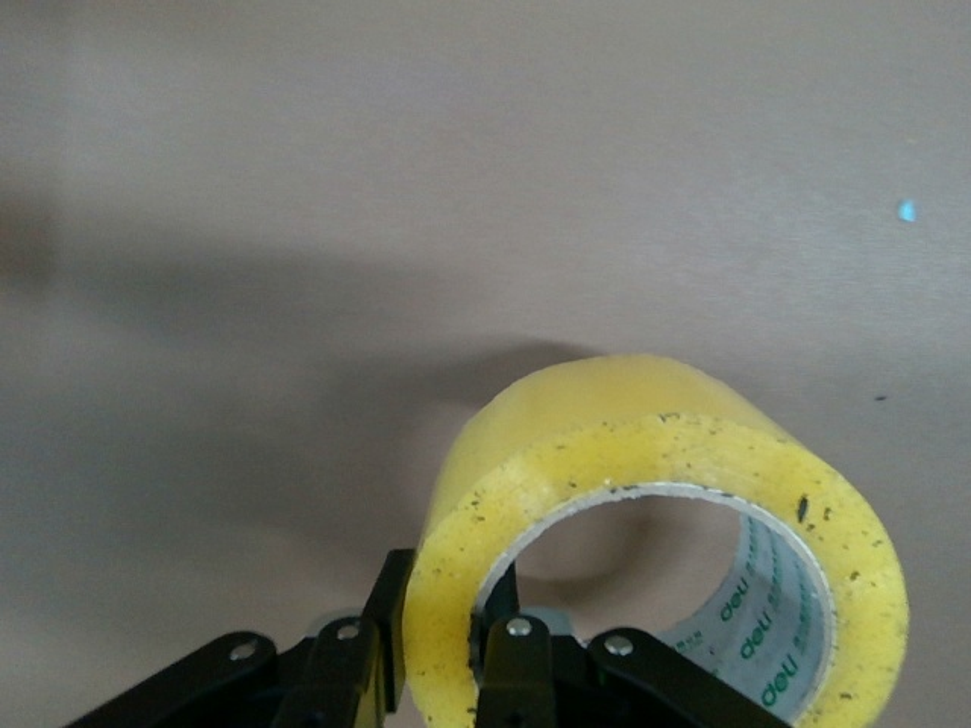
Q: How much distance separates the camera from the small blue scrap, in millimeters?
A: 201 mm.
